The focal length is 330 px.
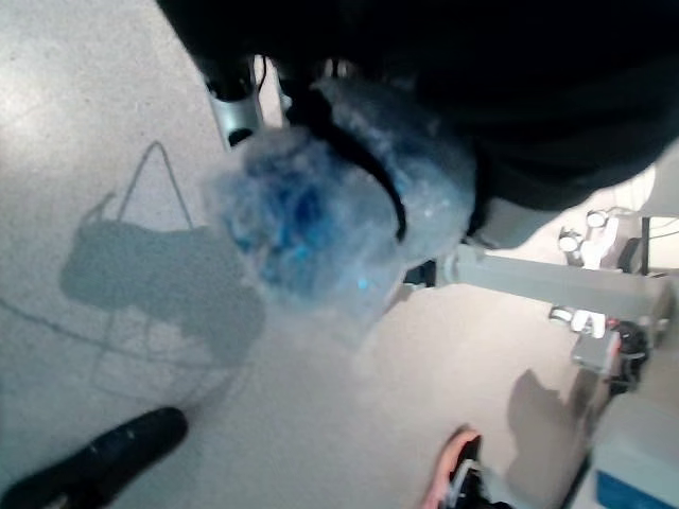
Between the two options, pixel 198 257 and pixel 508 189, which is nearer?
pixel 508 189

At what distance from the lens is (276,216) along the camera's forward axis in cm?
9.9

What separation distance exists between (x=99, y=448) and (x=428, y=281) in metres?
0.481

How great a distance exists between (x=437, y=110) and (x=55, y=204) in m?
0.445

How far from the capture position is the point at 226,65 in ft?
0.307

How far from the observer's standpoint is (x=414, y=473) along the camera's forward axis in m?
0.792

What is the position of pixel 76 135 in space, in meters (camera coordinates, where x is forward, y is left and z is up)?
(0.365, 0.296, 0.152)

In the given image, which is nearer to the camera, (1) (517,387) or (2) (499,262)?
(2) (499,262)

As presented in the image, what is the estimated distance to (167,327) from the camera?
0.439 m

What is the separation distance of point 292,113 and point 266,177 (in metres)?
0.019

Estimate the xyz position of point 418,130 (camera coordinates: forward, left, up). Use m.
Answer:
(0.084, -0.018, 0.036)

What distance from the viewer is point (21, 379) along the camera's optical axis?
0.361 meters

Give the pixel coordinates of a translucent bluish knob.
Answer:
(317, 211)

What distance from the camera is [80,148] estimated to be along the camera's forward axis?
36.8 cm

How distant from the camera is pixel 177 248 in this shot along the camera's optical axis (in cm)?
43.2

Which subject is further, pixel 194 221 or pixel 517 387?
pixel 517 387

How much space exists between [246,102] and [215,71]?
0.076ft

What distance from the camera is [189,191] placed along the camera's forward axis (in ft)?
1.415
